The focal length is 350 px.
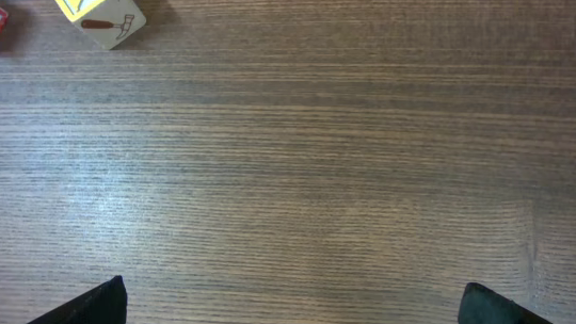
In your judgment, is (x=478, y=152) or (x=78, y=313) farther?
(x=478, y=152)

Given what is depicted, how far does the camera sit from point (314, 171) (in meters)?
0.183

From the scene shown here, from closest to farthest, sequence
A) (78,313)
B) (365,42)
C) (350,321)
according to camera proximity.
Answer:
(78,313) → (350,321) → (365,42)

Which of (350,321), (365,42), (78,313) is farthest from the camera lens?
(365,42)

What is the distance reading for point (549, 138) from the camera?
175 mm

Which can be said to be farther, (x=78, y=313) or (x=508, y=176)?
(x=508, y=176)

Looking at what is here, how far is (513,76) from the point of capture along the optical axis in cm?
18.1

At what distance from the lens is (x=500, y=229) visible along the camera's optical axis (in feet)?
0.558

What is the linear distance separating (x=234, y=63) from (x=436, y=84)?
0.111 metres

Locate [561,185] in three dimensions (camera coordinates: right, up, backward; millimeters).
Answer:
(138, -12, -171)

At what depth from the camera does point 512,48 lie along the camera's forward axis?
0.183 meters

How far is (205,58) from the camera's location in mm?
198

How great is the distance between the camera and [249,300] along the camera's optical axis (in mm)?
176

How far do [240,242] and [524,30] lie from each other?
18.9 centimetres

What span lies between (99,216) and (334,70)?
151mm

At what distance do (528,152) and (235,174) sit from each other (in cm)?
15.3

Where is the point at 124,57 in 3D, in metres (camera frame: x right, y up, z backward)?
(-0.095, 0.061, -0.202)

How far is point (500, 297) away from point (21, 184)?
233 millimetres

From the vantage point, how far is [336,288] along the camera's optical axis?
0.173 metres

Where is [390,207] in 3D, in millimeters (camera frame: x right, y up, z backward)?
(53, -23, -177)

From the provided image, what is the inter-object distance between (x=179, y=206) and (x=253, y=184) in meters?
0.041

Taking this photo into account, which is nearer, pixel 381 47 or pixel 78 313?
pixel 78 313

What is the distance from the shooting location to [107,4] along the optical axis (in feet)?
0.591
